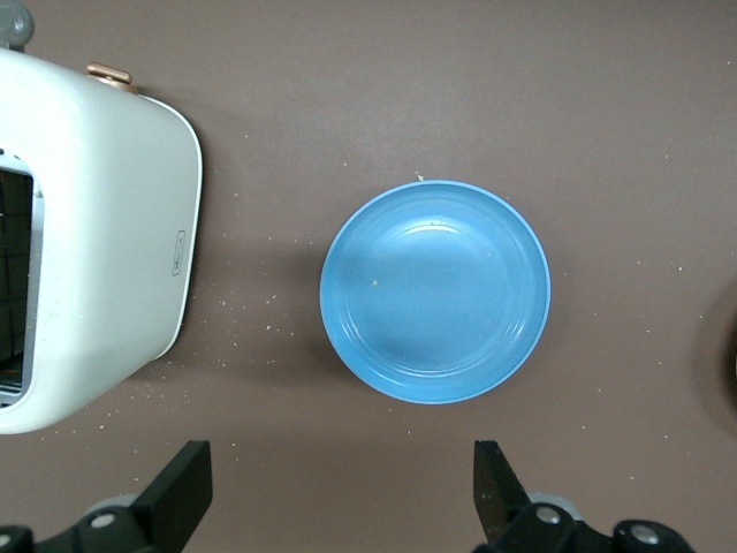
Would moving right or moving left take the gripper away from the toaster?
Right.
Will moving the gripper forward by 43 centimetres overshoot the blue plate at <435, 281> at the fingertips? Return a boolean.
True
Moving right, would the gripper be retreating from the blue plate at <435, 281>? Return a boolean.
False
So to get the toaster to the blue plate at <435, 281>, are we moving it closer to the camera or farther from the camera?
Farther.
which vertical way in the frame should the gripper move to line up with the toaster?
Up.
